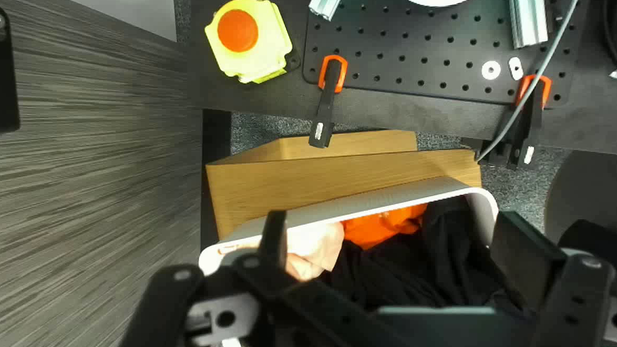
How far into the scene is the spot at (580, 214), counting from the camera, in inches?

I'd say 27.9 inches.

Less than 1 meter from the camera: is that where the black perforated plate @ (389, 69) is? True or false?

true

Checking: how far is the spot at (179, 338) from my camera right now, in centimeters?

Around 8.5 centimeters.

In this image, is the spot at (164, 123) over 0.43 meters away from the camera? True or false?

true

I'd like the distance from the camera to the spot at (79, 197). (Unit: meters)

0.594 meters from the camera.

